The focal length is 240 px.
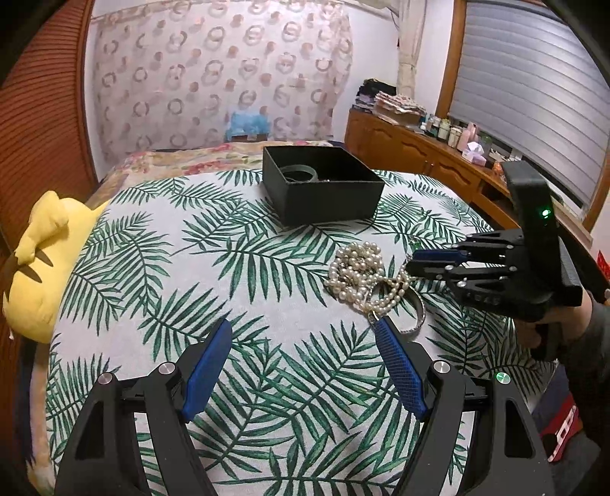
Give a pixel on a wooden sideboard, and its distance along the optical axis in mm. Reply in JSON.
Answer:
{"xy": [419, 152], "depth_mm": 1348}

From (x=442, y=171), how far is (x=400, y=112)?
0.595 metres

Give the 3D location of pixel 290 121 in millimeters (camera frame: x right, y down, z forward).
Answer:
(-131, -1256, 1859)

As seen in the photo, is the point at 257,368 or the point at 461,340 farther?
the point at 461,340

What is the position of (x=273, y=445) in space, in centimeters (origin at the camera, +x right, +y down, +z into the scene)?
(-1.9, 11.7, 11.3)

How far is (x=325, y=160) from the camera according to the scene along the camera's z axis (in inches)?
13.86

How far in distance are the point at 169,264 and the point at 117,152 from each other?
7.131 ft

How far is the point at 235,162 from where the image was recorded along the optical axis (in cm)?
110.2

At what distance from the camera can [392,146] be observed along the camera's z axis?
158.1 centimetres

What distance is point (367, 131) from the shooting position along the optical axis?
180.8cm

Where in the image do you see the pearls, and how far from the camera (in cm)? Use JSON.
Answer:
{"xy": [358, 274], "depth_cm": 21.5}

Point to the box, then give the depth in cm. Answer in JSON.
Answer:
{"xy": [324, 190], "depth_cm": 24.8}

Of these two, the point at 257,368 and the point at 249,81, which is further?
the point at 249,81

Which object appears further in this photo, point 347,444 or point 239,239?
point 239,239

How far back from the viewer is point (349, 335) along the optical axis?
18.1 centimetres

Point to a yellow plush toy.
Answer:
[42,259]

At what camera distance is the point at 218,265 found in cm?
21.4

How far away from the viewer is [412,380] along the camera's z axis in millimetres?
70

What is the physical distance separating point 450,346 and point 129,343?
280 millimetres

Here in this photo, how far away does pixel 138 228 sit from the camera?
237 mm

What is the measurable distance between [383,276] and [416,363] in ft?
0.510
